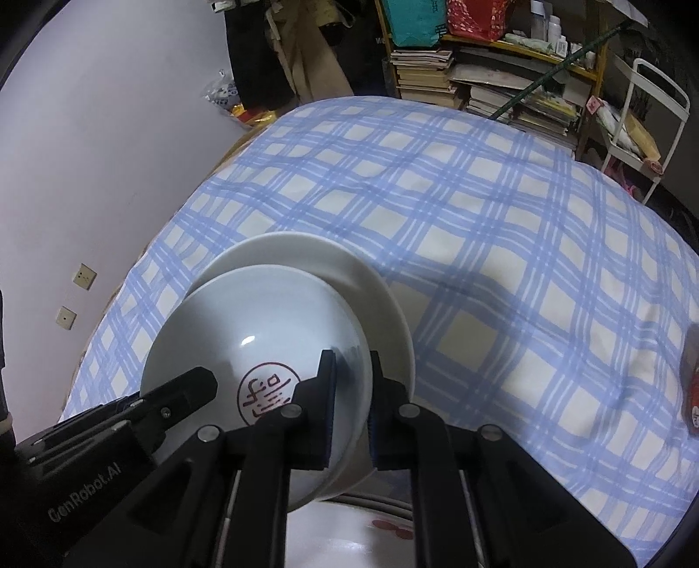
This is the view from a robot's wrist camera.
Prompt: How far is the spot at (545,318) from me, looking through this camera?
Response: 0.143 m

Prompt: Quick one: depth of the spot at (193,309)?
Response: 0.132 m

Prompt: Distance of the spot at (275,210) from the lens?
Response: 0.239 m

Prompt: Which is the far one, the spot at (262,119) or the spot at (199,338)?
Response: the spot at (262,119)

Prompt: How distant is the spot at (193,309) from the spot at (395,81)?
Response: 0.975 m

